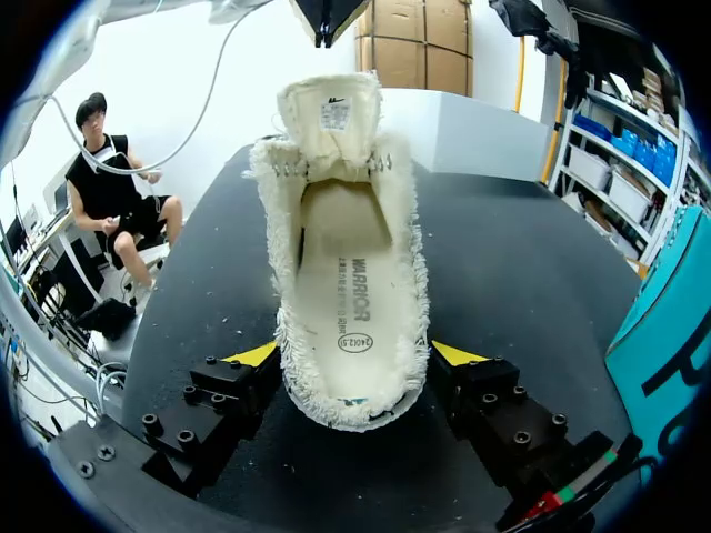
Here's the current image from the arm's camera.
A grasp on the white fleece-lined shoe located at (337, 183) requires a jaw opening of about 7cm.
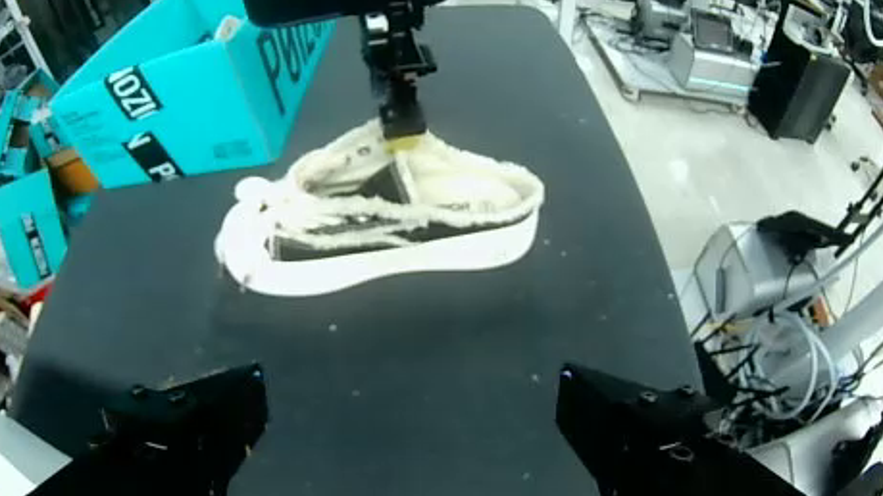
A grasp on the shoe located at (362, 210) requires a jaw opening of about 12cm.
